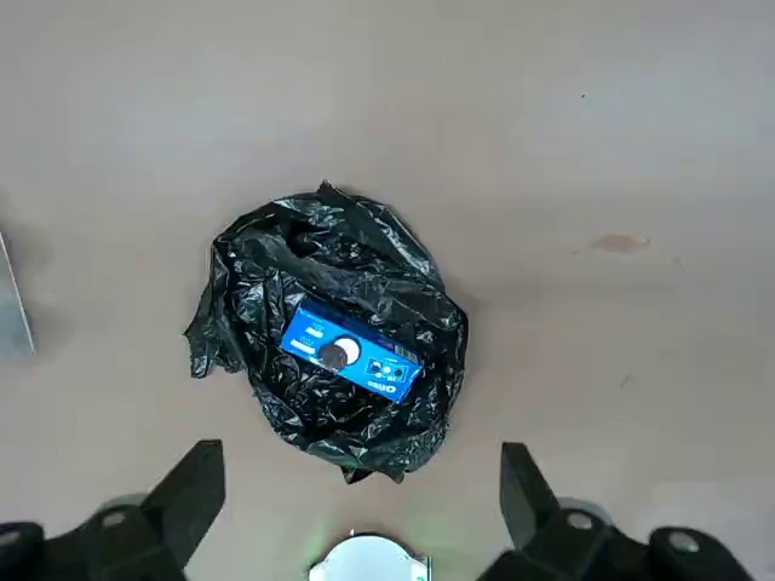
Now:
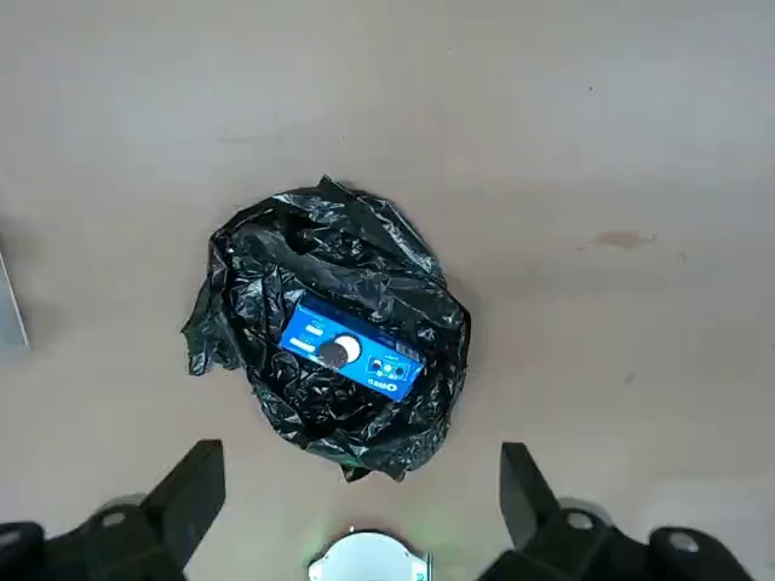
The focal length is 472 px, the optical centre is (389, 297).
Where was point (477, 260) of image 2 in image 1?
[474, 264]
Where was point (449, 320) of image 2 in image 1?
[447, 321]
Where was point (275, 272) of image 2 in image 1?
[276, 276]
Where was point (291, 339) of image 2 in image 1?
[291, 341]
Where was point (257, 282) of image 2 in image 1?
[258, 286]
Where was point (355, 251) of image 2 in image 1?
[353, 254]
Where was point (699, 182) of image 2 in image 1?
[690, 186]
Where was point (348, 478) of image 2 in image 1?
[348, 480]
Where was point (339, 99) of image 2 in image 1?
[338, 107]
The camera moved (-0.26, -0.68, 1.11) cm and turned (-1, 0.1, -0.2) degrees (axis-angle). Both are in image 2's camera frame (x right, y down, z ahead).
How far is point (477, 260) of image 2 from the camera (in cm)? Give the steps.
Same point in image 1: (474, 264)
Lens distortion: small
Without the rotation = (474, 264) rotated by (1, -0.1, 0.2) degrees = (473, 256)
Parallax in x = 473 − 477 = -4 px, too small to triangulate
Depth by eye ≈ 61.2 cm
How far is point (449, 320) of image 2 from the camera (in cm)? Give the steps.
Same point in image 1: (447, 321)
Lens distortion: small
Without the rotation = (447, 321) rotated by (1, -0.1, 0.2) degrees = (446, 313)
Parallax in y = 313 − 320 = -7 px, too small to triangulate
Depth by eye ≈ 54.7 cm
